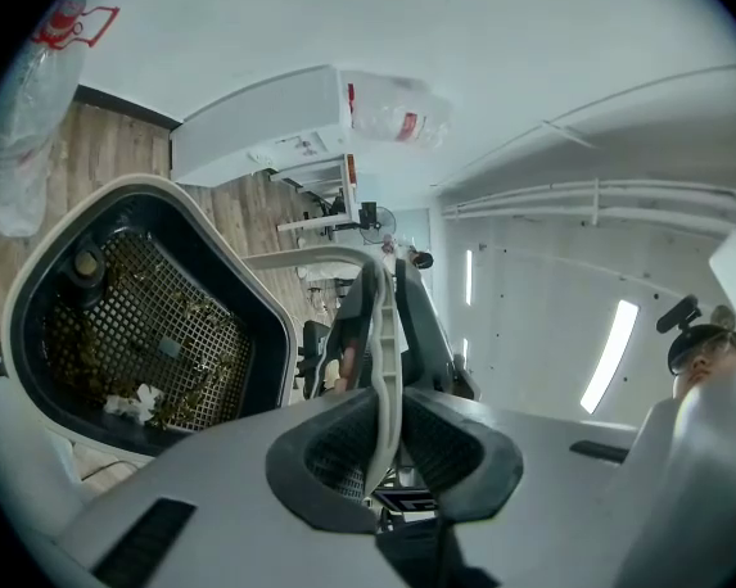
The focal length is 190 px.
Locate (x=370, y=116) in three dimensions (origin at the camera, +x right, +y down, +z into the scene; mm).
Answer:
(-4, -602, 524)

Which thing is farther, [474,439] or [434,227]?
[434,227]

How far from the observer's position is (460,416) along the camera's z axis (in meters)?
0.07

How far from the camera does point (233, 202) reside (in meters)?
1.22

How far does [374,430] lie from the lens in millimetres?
93

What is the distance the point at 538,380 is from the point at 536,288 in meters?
1.25

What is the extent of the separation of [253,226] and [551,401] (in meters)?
3.77

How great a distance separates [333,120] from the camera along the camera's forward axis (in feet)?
1.51

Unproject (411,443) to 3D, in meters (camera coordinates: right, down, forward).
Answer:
(0.022, 0.082, 0.088)

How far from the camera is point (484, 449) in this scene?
47mm

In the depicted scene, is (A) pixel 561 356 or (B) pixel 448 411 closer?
(B) pixel 448 411

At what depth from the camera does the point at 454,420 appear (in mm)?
65

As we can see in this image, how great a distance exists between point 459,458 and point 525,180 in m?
2.67

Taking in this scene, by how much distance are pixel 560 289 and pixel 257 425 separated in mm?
2674

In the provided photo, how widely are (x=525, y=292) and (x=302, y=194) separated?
3.28 meters

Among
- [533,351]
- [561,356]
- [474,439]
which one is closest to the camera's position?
[474,439]

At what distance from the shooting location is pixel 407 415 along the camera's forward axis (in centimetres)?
9.3

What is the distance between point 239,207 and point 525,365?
3726 mm

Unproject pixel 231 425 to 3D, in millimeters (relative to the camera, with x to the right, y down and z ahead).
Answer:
(-56, 52, 61)

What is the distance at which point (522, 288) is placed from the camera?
87.22 inches

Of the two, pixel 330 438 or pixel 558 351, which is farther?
pixel 558 351

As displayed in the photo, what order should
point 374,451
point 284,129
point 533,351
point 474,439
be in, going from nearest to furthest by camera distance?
point 474,439 < point 374,451 < point 284,129 < point 533,351

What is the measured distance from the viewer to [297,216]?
2.24 meters
